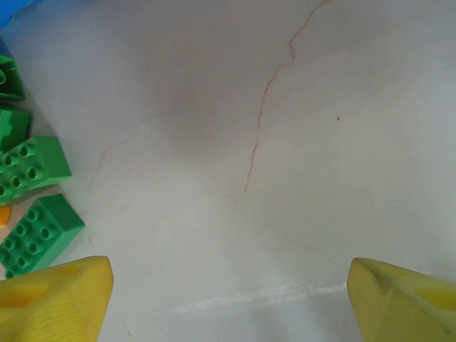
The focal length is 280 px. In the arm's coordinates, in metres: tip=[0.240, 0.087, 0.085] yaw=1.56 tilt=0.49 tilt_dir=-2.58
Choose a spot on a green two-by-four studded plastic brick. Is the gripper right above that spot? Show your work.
Green two-by-four studded plastic brick: at (50, 224)
Going straight down, the gripper lands at: (264, 220)
Gap right in the image: about -0.141 m
Gap up in the image: about -0.009 m
Image right, in the arm's axes = (cos(yaw), sin(yaw)) = (cos(1.56), sin(1.56)) = (0.011, 1.000)
Image up, in the arm's axes = (-sin(yaw), cos(yaw)) = (-1.000, 0.011)
Move = gap right * image right + gap up * image up = -0.141 * (0.011, 1.000) + (-0.009) * (-1.000, 0.011) = (0.007, -0.141) m
Goal = tip + move = (0.240, 0.087) + (0.007, -0.141) = (0.247, -0.054) m
Distance to move = sqrt(0.007^2 + (-0.141)^2) = 0.141 m
Lined up (within 0.02 m)? 0.141 >= 0.02, so no
